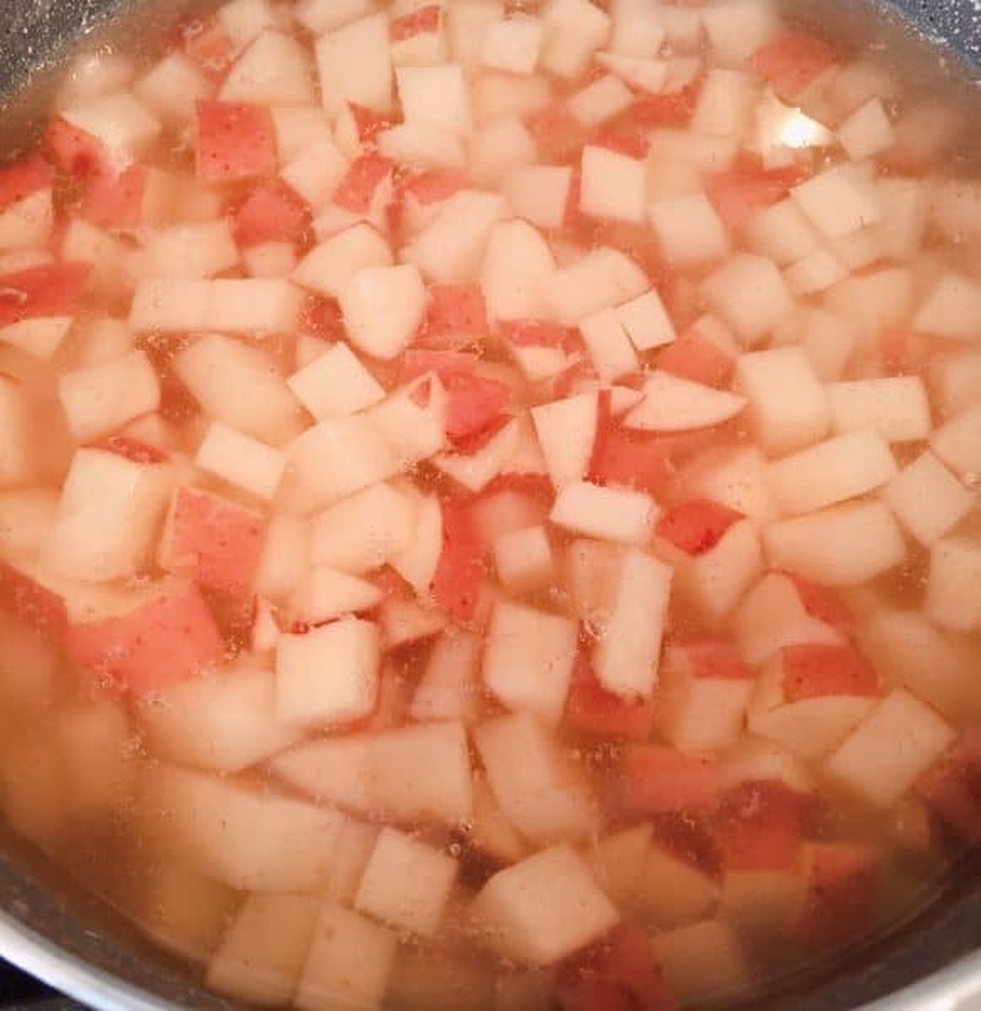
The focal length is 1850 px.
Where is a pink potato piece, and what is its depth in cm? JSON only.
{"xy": [150, 641], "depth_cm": 30.0}
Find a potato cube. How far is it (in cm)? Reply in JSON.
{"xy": [543, 909], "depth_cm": 28.0}
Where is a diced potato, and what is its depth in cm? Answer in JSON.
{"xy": [241, 831], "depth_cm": 28.9}
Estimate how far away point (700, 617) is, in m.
0.305
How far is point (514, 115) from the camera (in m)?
0.364
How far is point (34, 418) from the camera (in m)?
0.324
